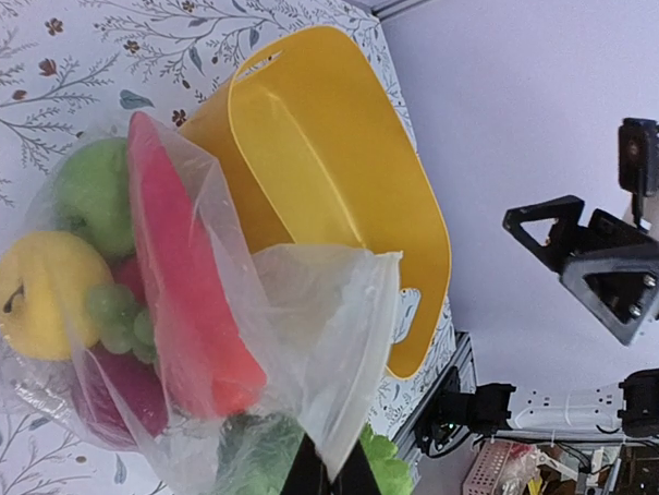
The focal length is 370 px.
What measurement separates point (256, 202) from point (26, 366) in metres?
0.19

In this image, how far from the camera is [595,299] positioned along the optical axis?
0.601 feet

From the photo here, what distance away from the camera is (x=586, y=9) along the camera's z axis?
46.4cm

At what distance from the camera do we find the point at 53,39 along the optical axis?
0.668ft

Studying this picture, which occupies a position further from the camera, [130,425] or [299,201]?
[299,201]

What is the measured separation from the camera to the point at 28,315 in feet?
0.56

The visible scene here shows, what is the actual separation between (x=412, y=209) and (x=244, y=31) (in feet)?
0.94

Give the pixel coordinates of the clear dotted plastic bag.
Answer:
[312, 303]

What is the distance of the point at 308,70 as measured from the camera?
0.34 meters

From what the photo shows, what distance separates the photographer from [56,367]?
0.20 meters

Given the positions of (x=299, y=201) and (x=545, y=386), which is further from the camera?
(x=545, y=386)

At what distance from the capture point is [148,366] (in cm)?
20.5

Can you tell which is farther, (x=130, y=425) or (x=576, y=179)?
(x=576, y=179)

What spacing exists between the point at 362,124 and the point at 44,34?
31.9 cm

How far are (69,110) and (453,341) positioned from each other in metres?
0.74

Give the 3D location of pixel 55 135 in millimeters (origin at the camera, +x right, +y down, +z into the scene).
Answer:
(-199, -80, 210)

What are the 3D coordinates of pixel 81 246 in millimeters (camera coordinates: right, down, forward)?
(-151, 0, 192)

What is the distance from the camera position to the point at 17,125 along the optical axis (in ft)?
0.61
